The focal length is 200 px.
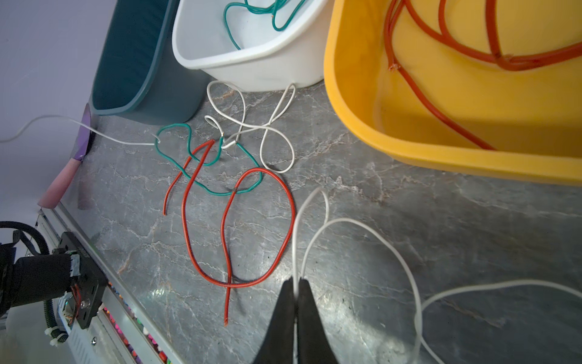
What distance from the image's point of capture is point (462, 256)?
0.378 ft

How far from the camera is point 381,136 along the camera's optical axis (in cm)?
8.3

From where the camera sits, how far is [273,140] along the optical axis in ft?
0.64

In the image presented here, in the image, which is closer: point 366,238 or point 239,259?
point 366,238

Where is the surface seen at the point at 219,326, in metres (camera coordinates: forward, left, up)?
(0.187, 0.069, -0.130)

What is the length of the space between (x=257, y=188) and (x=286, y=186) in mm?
32

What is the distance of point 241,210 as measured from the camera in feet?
0.65

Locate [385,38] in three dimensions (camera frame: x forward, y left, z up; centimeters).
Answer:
(15.0, -6.7, 9.4)

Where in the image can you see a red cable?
(285, 194)

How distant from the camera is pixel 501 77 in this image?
11.7 centimetres

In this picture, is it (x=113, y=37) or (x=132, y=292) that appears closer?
(x=132, y=292)

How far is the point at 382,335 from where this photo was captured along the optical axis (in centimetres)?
12.6

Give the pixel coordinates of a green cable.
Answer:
[188, 144]

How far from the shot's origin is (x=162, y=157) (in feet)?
0.93

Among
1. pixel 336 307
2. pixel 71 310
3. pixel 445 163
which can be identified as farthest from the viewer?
pixel 71 310

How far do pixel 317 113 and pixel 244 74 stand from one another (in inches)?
2.61

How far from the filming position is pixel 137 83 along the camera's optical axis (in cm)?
31.2

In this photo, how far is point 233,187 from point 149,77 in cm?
12.7

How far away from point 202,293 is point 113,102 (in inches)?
10.85
